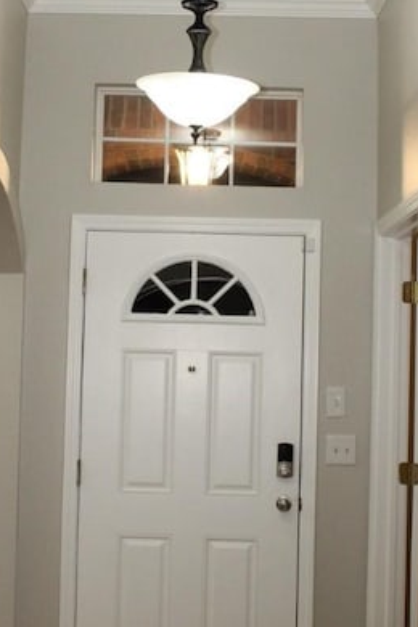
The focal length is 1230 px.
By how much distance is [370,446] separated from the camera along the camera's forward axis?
5.08m

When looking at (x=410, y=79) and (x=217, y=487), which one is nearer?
(x=410, y=79)

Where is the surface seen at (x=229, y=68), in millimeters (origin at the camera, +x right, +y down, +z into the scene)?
(85, -1029, 5130)

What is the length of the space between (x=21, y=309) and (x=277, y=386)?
1099mm

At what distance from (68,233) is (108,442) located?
879 millimetres

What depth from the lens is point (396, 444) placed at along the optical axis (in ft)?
16.4

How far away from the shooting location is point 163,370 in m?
5.14

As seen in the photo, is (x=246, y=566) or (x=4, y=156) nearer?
(x=4, y=156)

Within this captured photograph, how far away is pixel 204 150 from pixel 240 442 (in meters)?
1.37

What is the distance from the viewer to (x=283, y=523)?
5127 mm

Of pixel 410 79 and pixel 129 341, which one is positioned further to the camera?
pixel 129 341

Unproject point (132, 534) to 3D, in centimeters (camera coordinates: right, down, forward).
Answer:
(-31, 90, 513)

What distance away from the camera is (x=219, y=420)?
514cm

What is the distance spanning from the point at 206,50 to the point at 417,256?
4.02 feet

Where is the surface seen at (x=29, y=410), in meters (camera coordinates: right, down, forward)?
(-0.74, 0.40, 5.10)

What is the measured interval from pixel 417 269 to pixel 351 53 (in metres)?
0.95

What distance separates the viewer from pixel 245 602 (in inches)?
202

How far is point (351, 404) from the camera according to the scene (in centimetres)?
510

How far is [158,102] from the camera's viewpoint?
3.83 meters

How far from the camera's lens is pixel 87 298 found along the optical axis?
16.8 ft

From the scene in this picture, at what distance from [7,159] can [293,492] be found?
1787 mm
